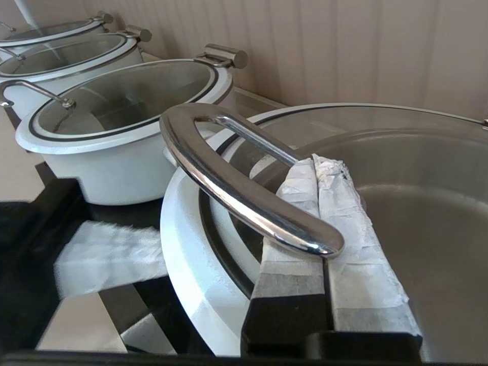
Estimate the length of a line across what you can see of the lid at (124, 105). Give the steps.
Physical span ≈ 32.2 cm
Endpoints: (17, 135), (230, 76)
Span in pixels = √((230 - 17)² + (135 - 76)²) = 221 px
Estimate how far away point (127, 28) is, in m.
0.92
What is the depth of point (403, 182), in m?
0.37
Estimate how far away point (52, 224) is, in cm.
18.8
